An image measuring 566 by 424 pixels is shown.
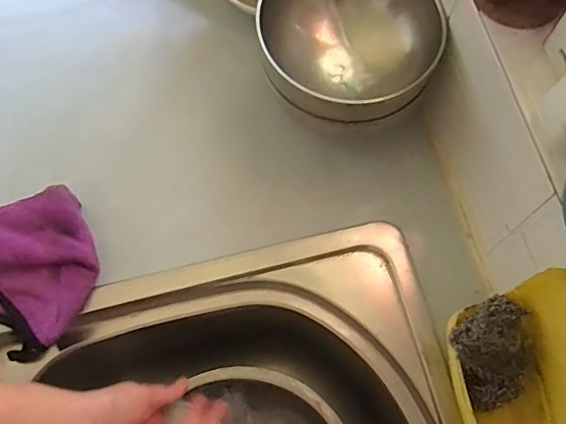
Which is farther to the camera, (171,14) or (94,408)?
(171,14)

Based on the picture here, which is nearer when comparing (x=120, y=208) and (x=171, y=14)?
(x=120, y=208)

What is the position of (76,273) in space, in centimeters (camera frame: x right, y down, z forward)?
(-19.4, 6.1, 48.0)

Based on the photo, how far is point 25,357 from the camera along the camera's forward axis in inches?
18.78

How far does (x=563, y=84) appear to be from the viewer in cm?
33.3

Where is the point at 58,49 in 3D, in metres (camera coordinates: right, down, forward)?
(-0.256, -0.182, 0.618)

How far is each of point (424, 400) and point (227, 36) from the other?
0.45m

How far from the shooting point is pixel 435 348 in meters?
0.46

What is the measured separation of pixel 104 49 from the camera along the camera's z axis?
61.7 centimetres

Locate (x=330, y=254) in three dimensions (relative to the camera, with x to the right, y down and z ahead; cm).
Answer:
(4.8, 4.4, 49.4)

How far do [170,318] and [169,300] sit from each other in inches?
0.72

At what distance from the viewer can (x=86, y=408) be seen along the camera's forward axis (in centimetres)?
39.3

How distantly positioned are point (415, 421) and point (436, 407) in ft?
0.09

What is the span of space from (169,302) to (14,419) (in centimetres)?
17.0

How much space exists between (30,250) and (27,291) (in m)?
0.04

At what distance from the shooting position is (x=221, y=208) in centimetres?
55.1

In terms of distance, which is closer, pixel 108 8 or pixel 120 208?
pixel 120 208

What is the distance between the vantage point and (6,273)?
1.550 feet

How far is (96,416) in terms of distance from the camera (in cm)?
39.3

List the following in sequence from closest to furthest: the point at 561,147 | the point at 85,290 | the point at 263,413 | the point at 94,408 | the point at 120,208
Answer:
1. the point at 561,147
2. the point at 94,408
3. the point at 85,290
4. the point at 120,208
5. the point at 263,413

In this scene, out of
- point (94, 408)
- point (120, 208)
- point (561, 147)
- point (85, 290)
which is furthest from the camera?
point (120, 208)

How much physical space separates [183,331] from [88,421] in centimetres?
22.3

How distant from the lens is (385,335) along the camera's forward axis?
0.47 m
